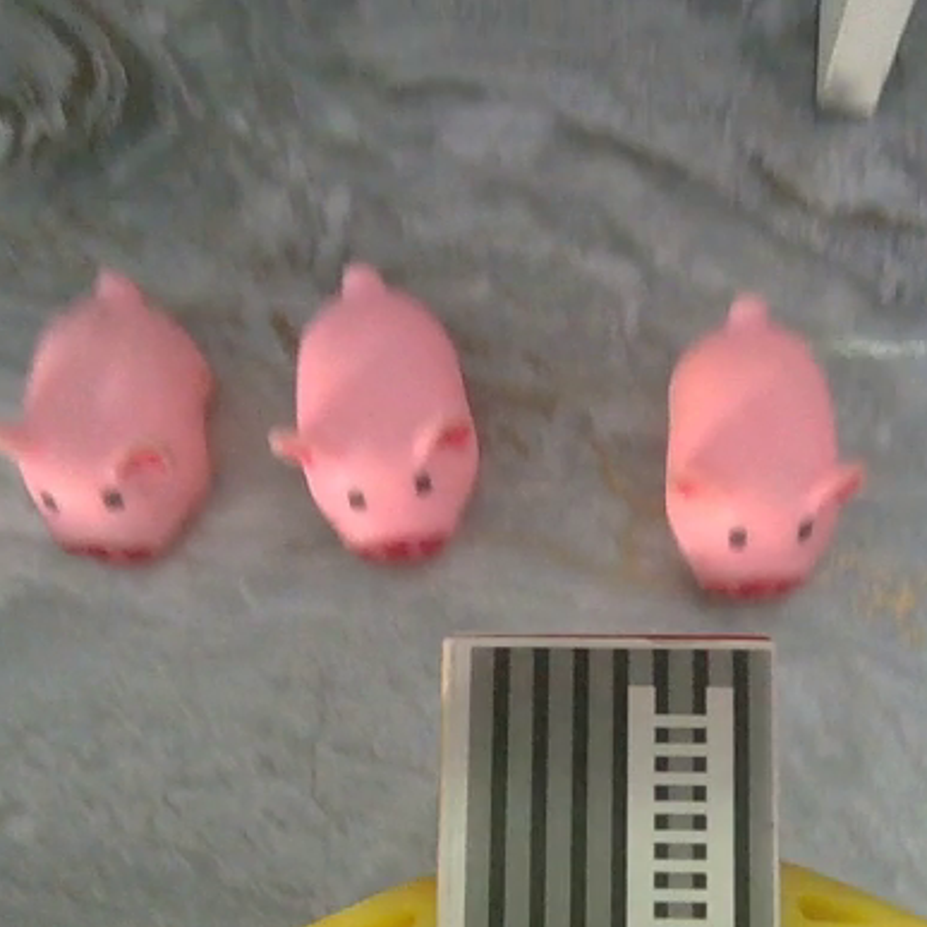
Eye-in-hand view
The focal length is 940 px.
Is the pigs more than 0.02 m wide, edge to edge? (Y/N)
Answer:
Y
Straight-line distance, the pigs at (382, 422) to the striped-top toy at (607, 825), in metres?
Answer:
approx. 0.105 m
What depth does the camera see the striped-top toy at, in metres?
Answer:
approx. 0.068 m
